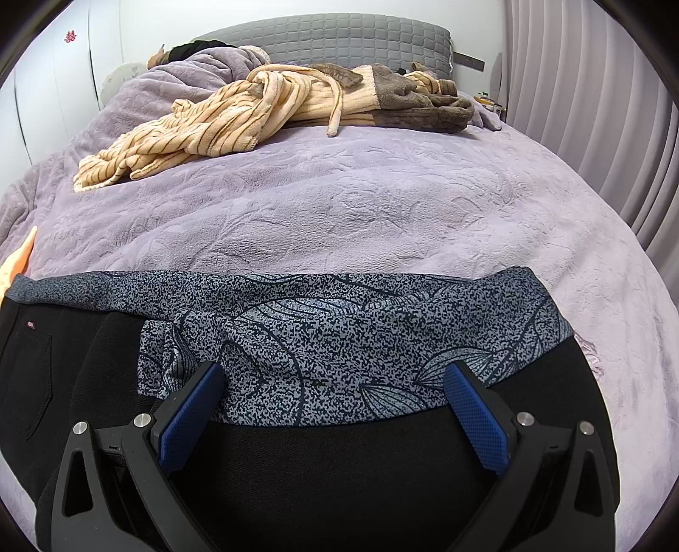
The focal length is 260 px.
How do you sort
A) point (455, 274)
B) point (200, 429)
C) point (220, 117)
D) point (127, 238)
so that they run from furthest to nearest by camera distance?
1. point (220, 117)
2. point (127, 238)
3. point (455, 274)
4. point (200, 429)

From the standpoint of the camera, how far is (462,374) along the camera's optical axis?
92 mm

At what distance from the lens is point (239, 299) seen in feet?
0.461

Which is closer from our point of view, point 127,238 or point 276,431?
point 276,431

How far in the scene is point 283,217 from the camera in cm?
18.1

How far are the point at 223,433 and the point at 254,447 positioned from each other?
0.015m

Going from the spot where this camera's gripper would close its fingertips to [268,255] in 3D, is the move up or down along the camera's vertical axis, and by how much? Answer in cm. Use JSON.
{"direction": "up", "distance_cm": 5.9}

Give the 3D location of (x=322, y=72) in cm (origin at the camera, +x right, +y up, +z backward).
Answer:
(-1.5, 44.0, -39.3)

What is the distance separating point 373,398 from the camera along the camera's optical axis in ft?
0.332

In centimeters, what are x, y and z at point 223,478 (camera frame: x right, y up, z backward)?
(-4.2, -7.4, -7.7)

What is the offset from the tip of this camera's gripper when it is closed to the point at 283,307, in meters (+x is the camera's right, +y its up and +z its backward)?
(-0.026, 0.027, -0.006)

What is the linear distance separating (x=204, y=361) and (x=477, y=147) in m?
0.438

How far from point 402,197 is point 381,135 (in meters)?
0.228

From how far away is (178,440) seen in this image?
0.064m

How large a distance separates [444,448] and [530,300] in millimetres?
96

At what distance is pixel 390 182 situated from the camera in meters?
0.201

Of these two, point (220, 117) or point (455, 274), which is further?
point (220, 117)

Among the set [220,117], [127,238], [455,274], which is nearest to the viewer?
[455,274]

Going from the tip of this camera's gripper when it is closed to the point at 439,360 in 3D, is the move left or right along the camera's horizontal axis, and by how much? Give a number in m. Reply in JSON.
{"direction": "right", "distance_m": 0.049}

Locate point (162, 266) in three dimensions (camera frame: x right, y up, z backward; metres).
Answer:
(-0.128, 0.018, -0.169)

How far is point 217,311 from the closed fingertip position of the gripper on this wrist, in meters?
0.069

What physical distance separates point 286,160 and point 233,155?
0.103 metres

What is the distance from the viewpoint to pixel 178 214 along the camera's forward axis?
0.742 ft

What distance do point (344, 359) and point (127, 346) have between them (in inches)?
4.92

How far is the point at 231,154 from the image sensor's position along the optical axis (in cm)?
33.3

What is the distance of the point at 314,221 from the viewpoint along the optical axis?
179mm

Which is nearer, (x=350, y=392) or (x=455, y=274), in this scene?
(x=350, y=392)
